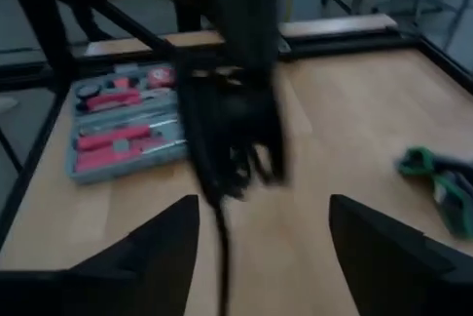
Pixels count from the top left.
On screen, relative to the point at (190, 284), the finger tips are higher.
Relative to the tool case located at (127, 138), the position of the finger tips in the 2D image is lower.
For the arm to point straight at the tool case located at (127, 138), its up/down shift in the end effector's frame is 9.1 cm down.
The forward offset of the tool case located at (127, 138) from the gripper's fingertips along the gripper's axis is 36.2 cm.
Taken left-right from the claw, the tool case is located 17.5 cm left.
